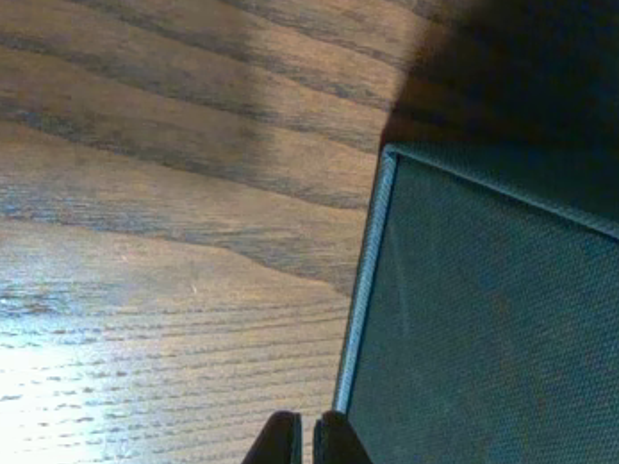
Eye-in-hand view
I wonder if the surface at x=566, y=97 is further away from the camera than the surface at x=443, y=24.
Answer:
yes
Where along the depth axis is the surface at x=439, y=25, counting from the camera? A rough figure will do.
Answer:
135 millimeters
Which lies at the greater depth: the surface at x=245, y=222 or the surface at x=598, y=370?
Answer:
the surface at x=245, y=222
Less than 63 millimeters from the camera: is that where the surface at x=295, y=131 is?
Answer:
no
